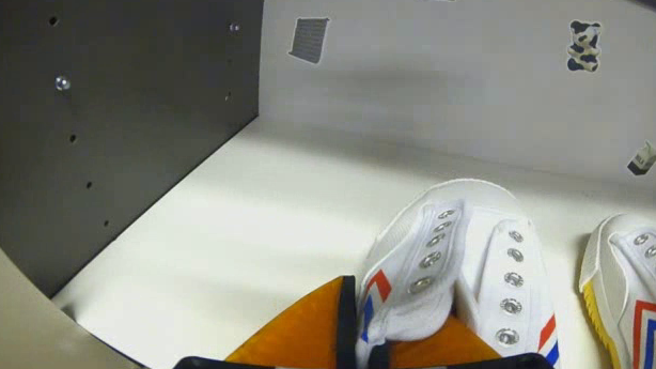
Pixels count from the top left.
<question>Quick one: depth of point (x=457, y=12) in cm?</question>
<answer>About 23 centimetres.</answer>
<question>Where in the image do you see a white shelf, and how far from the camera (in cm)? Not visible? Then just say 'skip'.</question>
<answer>(x=233, y=232), 20 centimetres</answer>
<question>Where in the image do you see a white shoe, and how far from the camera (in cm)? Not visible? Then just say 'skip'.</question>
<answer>(x=459, y=254), 13 centimetres</answer>
